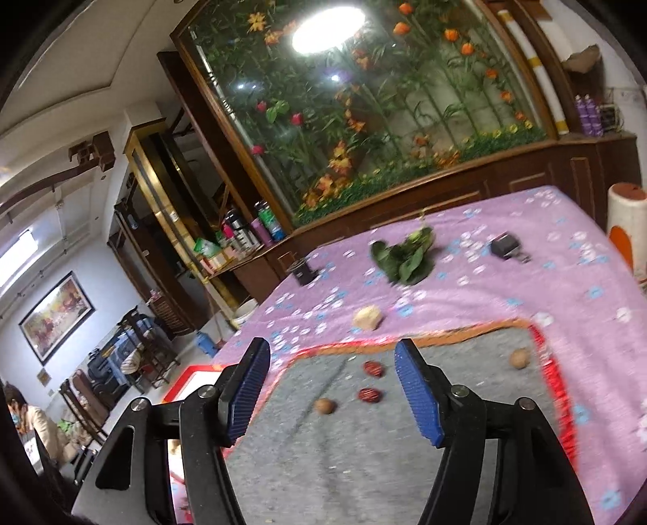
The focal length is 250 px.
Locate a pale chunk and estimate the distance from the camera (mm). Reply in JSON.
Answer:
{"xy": [368, 317], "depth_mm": 388}

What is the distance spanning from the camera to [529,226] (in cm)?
36.0

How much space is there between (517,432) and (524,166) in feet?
4.564

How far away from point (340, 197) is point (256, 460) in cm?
144.7

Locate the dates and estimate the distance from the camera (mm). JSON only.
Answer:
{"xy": [370, 395], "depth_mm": 264}

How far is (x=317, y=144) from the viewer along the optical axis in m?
1.354

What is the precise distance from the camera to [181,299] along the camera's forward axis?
3.564 meters

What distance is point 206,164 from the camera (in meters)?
4.014

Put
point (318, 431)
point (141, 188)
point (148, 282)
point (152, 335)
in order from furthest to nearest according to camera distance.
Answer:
point (148, 282) > point (152, 335) > point (141, 188) > point (318, 431)

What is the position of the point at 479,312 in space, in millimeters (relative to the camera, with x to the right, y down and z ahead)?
(204, 47, 294)

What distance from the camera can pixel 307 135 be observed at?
133.6cm

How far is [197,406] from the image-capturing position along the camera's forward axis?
6.3 cm

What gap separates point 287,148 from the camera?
143.7cm

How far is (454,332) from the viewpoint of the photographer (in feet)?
0.929

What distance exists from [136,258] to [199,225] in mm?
3047

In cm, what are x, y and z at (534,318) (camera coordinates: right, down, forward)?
(25.3, 4.9, 22.7)

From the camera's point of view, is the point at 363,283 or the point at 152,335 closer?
the point at 363,283

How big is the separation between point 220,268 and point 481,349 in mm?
2201

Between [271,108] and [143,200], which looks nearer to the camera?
[271,108]

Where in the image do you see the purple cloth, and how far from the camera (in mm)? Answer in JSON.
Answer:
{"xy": [526, 283], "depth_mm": 279}
